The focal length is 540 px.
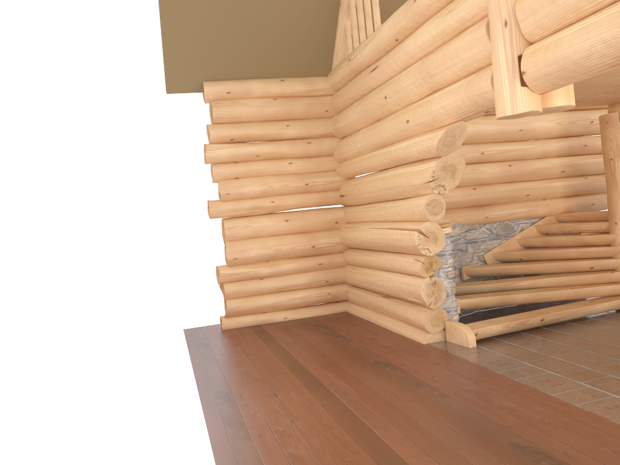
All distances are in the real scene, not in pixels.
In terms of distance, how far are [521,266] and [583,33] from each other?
4.88m

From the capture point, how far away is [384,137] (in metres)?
7.76

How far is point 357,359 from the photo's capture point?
267 inches

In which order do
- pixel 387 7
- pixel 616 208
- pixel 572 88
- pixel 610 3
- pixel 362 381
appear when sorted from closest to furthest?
1. pixel 610 3
2. pixel 572 88
3. pixel 362 381
4. pixel 616 208
5. pixel 387 7

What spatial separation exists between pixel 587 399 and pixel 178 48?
7.70 meters

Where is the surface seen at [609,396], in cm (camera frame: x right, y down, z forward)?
(265, 145, 475)

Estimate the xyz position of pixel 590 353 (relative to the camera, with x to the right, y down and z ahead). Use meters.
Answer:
(3.14, 1.36, 6.02)

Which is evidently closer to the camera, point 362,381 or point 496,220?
point 362,381

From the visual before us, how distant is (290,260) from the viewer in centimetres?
986

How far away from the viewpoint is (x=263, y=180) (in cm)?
963

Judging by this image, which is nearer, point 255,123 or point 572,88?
point 572,88

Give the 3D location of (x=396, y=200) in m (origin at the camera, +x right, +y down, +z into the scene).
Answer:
(1.32, -0.49, 8.19)

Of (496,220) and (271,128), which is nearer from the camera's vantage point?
(496,220)

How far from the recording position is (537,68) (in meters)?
4.60

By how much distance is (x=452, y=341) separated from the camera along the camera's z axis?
708cm

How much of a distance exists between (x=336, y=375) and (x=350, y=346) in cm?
132

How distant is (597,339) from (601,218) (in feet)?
8.68

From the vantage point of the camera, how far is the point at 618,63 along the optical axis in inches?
158

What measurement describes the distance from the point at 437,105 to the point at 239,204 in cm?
441

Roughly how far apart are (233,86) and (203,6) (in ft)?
4.58

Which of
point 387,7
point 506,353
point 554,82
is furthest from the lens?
point 387,7

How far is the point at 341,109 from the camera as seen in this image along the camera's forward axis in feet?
31.9

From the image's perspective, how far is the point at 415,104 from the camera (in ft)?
22.6
